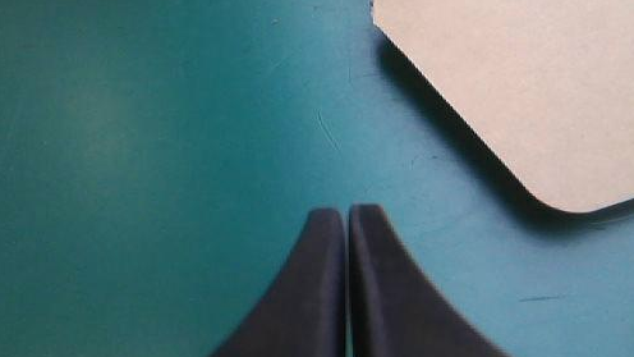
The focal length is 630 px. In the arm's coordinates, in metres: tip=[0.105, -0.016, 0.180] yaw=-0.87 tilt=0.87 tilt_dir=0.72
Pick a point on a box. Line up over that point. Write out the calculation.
Box: pixel (598, 28)
Going straight down, the gripper lands at: (351, 337)
Error right in the picture ≈ 0.106 m
Error up in the picture ≈ 0.116 m
Picture right, in the arm's axes = (cos(yaw), sin(yaw)) = (cos(-0.87), sin(-0.87)) = (0.645, -0.764)
Picture up, in the arm's axes = (-sin(yaw), cos(yaw)) = (0.764, 0.645)
Move = error right × picture right + error up × picture up = 0.106 × (0.645, -0.764) + 0.116 × (0.764, 0.645) = (0.157, -0.006) m
Goal = tip + move = (0.105, -0.016) + (0.157, -0.006) = (0.262, -0.022) m
Distance to move = √(0.157² + (-0.006)²) = 0.157 m
Lined up to begin with (within 0.02 m)? 0.157 ≥ 0.02, so no
